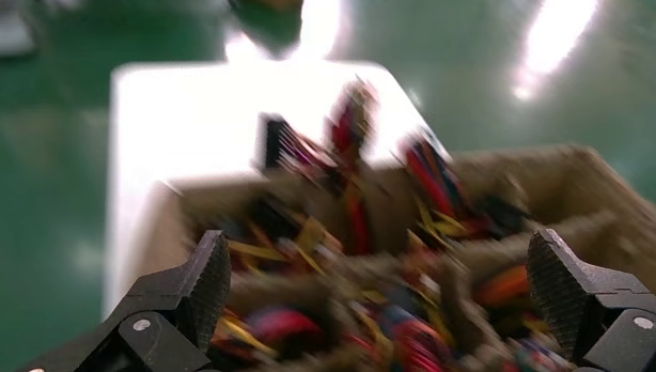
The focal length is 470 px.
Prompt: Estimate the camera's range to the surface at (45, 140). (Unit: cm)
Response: About 169.2 cm.

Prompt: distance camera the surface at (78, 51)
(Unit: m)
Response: About 2.132 m.

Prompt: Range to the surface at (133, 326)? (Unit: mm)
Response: About 97 mm.

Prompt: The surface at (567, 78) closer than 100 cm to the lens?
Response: No.

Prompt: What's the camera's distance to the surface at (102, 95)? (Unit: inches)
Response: About 75.8 in.

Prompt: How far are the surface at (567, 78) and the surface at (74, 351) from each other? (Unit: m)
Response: About 2.883 m.

